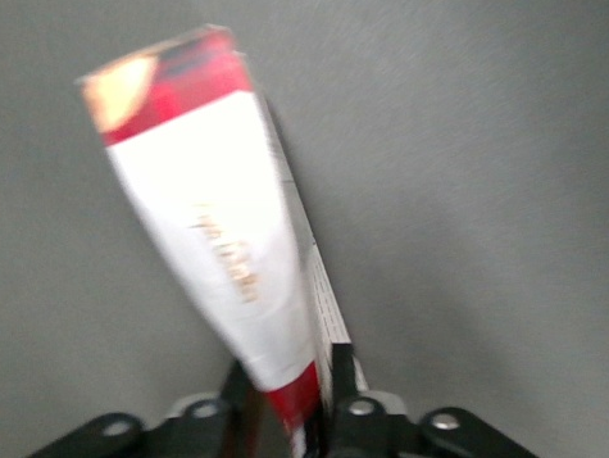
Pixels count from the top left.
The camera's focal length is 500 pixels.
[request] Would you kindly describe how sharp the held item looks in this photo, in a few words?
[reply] Blurry, as if from motion
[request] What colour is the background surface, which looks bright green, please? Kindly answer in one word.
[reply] Grey
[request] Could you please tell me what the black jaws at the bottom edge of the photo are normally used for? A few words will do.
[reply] Gripping and holding objects
[request] If you measured straight from the box at column 216, row 223 to the spot at column 575, row 230 with a ruler, what would you get? [inches]
[reply] 6.4
[request] I want to know how far the box at column 216, row 223 is from the camera. [inches]
[reply] 4.4
